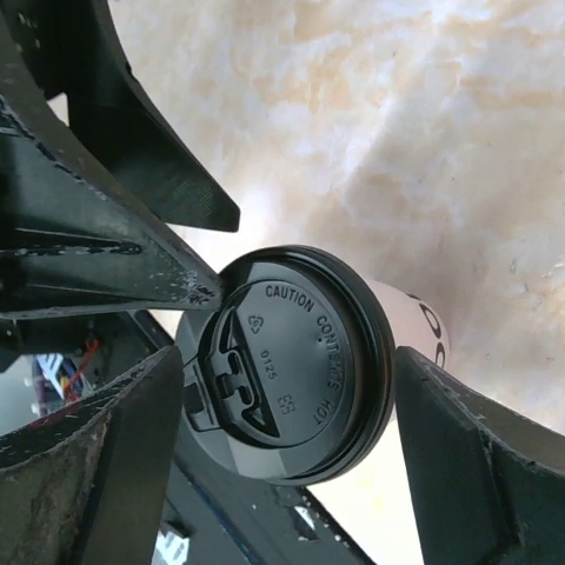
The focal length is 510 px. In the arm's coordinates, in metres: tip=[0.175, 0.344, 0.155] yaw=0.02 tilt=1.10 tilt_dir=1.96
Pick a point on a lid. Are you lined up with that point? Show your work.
Lid: pixel (288, 352)
Going straight down, the gripper lands at: (323, 354)
Gap right in the image ≈ -0.014 m
Gap up in the image ≈ 0.000 m
Image right, in the arm's axes = (cos(yaw), sin(yaw)) = (cos(0.02), sin(0.02)) = (1.000, 0.020)
Image up, in the arm's axes = (-sin(yaw), cos(yaw)) = (-0.020, 1.000)
Move = gap right × image right + gap up × image up = -0.014 × (1.000, 0.020) + 0.000 × (-0.020, 1.000) = (-0.014, 0.000) m
Goal = tip + move = (0.175, 0.344) + (-0.014, 0.000) = (0.161, 0.344) m
Distance to move = √((-0.014)² + 0.000²) = 0.014 m
Lined up (within 0.02 m)? 0.014 < 0.02, so yes
